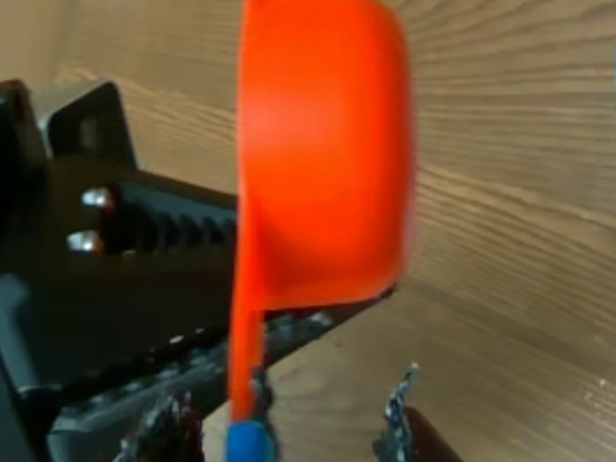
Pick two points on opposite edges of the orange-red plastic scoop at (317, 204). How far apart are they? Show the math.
Physical size ≈ 2.9 cm
Opposite edges: (239, 202), (409, 208)
Size in the image = sqrt((409 - 239)^2 + (208 - 202)^2) = 170 px
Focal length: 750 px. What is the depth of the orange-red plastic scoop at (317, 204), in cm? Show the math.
Distance from the camera = focal length * physical size / size in the image = 750 * 2.9 / 170 = 12.8 cm
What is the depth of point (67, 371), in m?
0.132
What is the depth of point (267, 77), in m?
0.121
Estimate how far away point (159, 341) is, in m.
0.138
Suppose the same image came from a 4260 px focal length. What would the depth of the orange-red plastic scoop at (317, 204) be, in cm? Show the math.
Distance from the camera = focal length * physical size / size in the image = 4260 * 2.9 / 170 = 72.7 cm
